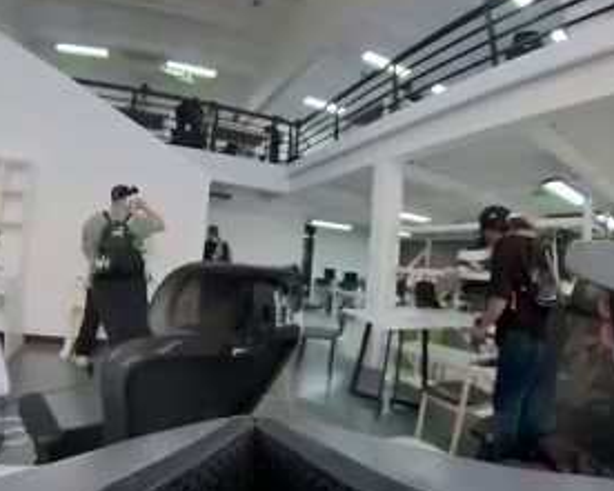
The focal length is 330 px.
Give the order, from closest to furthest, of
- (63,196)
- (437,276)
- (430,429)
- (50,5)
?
1. (430,429)
2. (63,196)
3. (437,276)
4. (50,5)

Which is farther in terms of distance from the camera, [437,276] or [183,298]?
[437,276]

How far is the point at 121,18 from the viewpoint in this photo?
4711 mm

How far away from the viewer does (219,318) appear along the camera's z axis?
61.8 cm

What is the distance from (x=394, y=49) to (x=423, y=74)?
2.218 meters

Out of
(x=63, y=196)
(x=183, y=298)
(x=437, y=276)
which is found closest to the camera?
(x=183, y=298)

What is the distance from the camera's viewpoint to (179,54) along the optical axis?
5.783 meters

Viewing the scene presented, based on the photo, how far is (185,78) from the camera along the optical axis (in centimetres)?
614.9

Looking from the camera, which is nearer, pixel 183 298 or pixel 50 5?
pixel 183 298

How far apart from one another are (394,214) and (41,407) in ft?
11.440

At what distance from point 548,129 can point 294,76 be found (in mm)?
4269

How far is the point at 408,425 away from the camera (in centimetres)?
233.3

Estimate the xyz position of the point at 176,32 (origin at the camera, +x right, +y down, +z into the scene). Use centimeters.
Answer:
(-226.0, -398.8, 529.7)

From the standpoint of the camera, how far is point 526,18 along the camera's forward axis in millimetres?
2672

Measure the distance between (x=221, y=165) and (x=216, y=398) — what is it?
4503 millimetres

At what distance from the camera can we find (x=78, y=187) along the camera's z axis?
110.72 inches

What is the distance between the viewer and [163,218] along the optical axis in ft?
10.743

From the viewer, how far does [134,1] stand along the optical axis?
4.438 metres

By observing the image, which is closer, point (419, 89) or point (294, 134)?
point (419, 89)

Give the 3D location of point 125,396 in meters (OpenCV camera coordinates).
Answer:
(-0.306, 0.265, 0.495)

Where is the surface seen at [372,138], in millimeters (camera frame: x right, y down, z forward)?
(748, -1187, 3712)

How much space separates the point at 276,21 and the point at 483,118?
4490mm

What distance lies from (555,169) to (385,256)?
7.995 ft
